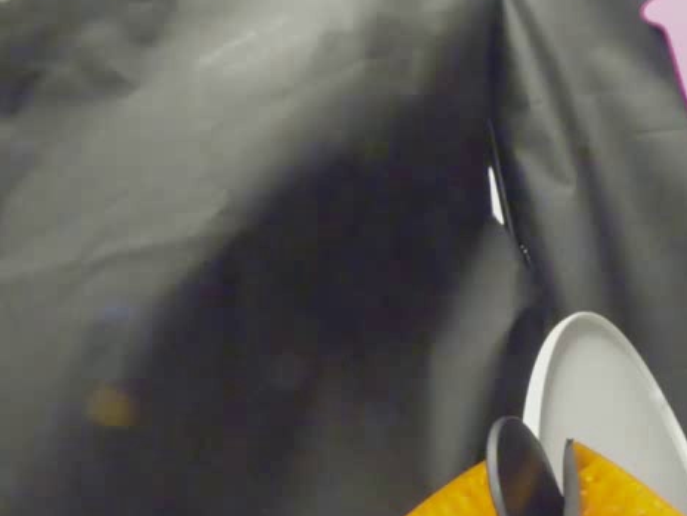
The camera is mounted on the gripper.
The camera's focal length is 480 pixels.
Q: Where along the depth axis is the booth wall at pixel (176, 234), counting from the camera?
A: approximately 347 millimeters
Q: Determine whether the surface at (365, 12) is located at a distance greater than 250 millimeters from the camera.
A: yep
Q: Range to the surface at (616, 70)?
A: approximately 589 millimeters
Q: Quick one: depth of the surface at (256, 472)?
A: approximately 335 millimeters
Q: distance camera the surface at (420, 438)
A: approximately 411 millimeters
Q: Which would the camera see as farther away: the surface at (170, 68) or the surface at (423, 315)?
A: the surface at (423, 315)
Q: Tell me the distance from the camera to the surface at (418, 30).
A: approximately 514 millimeters
